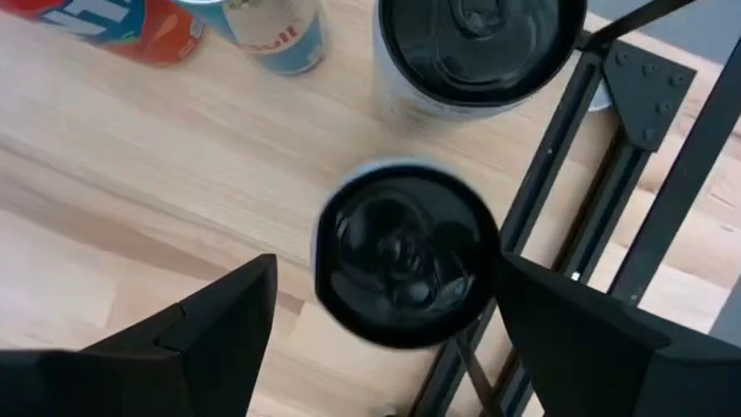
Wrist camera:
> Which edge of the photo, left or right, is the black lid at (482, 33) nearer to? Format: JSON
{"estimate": "right"}
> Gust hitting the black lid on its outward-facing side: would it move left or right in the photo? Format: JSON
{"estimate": "left"}
